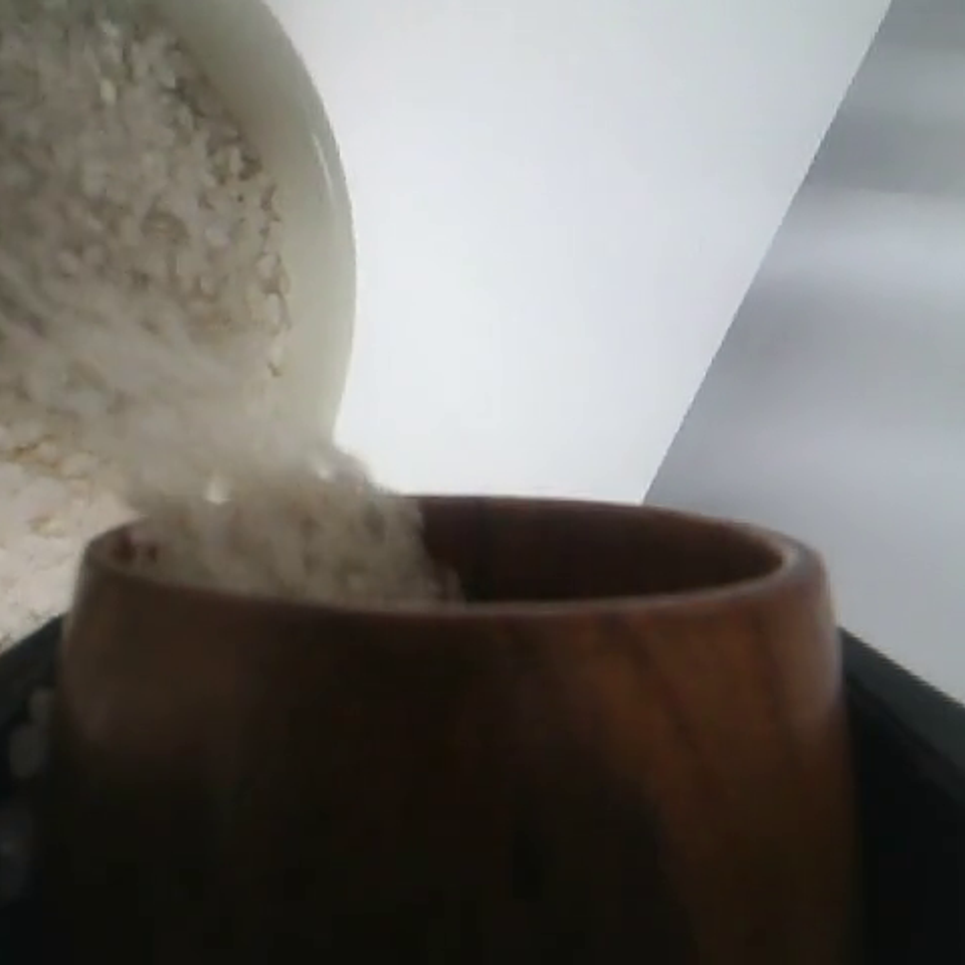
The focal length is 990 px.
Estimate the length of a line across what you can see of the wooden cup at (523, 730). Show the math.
Physical size ~ 6.8 cm
Edges: (55, 730), (845, 730)
Size in pixels = 845 - 55 = 790 px
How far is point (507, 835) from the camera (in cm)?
6.7
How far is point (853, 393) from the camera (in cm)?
60.6
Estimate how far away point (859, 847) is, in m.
0.088
